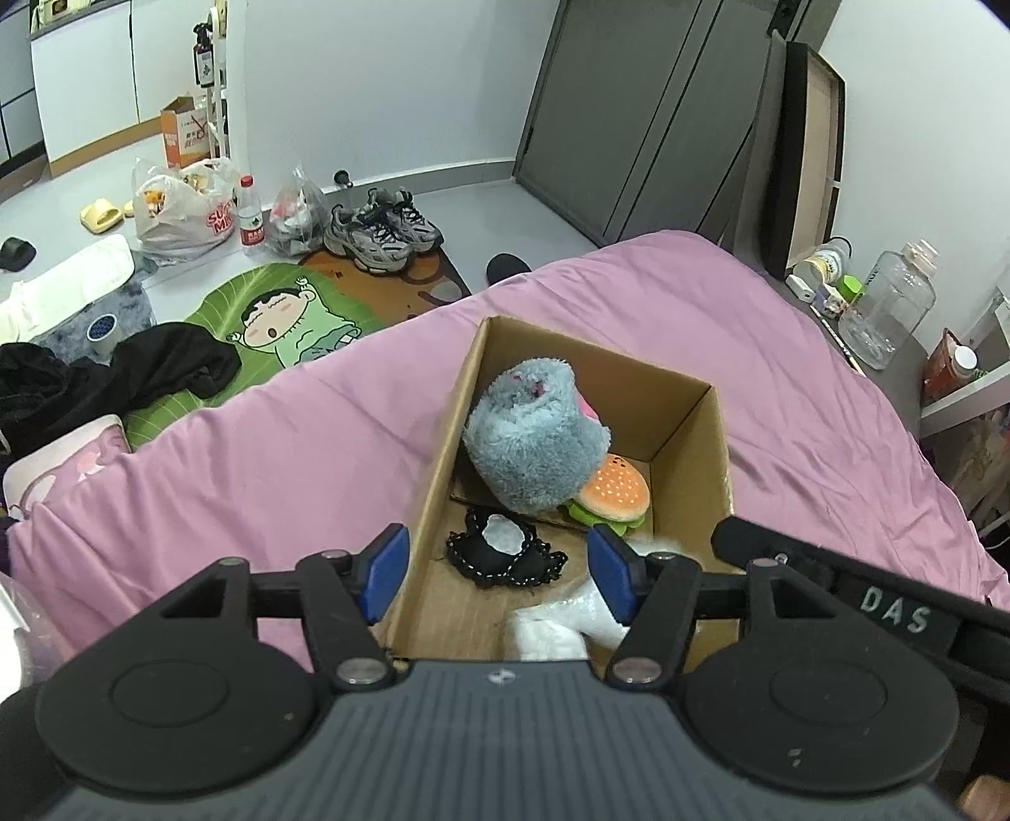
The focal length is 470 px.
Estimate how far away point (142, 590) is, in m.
0.21
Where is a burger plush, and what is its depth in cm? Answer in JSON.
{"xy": [615, 497], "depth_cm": 27.3}
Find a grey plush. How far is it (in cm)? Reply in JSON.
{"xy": [531, 443], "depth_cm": 23.0}
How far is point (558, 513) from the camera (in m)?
0.29
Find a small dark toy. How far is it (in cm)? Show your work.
Position in the image: (499, 548)
Edges: (466, 528), (544, 583)
Apparent size = sqrt((544 - 466)^2 + (583 - 528)^2) = 95 px
Physical size: about 5.6 cm
Distance = focal length * physical size / apparent size = 470 * 5.6 / 95 = 27.7 cm
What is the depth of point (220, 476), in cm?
26.5
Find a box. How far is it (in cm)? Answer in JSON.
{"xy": [664, 420], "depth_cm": 29.9}
